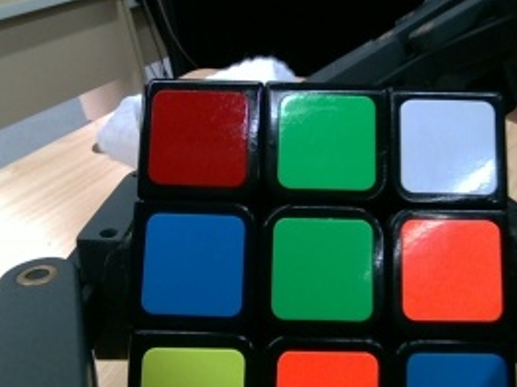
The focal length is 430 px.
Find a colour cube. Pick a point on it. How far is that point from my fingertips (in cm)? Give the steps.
Where the fingertips would meet: at (291, 194), depth: about 11.2 cm
Colour cube: at (319, 299), depth: about 7.1 cm
Ahead = object depth - fingertip depth = 7.1 - 11.2 = -4.1 cm
Right of the fingertips: about 0.1 cm
Down from the fingertips: about 1.7 cm
Total distance = sqrt(ahead^2 + right^2 + down^2) = sqrt((-4.1)^2 + 0.1^2 + 1.7^2) = 4.4 cm
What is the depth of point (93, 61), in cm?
176.7
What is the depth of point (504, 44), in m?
0.11
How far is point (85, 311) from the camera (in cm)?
7.1
